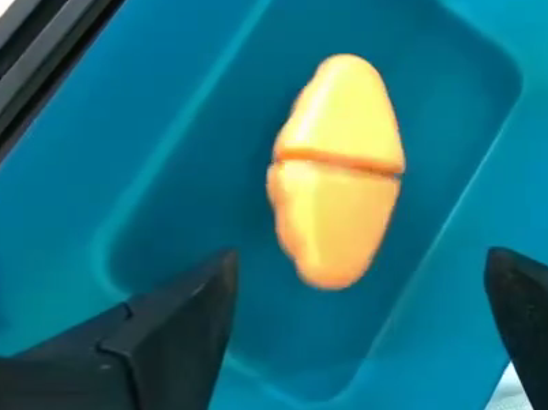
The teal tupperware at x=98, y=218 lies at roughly 6in from the camera.
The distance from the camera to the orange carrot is 5in.
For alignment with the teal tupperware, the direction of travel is left.
